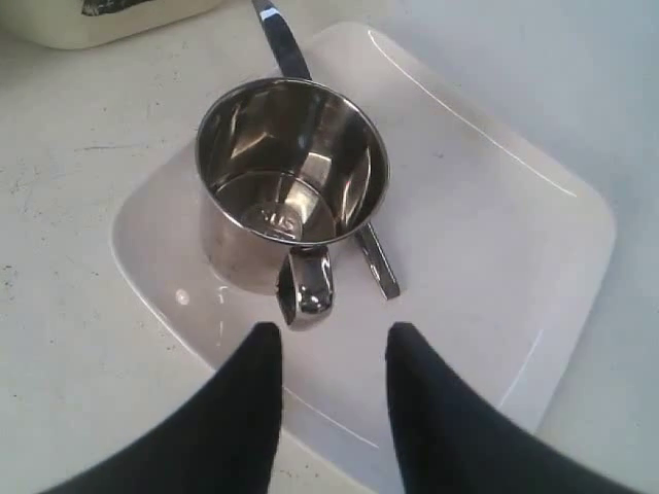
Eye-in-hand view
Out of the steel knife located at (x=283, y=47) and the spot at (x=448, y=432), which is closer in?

The closer one is the spot at (x=448, y=432).

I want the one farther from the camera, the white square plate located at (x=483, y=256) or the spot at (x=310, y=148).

The white square plate located at (x=483, y=256), it's more distant.

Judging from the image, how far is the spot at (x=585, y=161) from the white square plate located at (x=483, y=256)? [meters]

0.121 m

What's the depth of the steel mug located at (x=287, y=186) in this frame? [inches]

11.2 in from the camera.

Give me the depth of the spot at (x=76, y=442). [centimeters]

22.1 cm from the camera.

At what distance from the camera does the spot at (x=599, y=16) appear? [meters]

The camera is 0.449 m from the spot at (x=599, y=16).

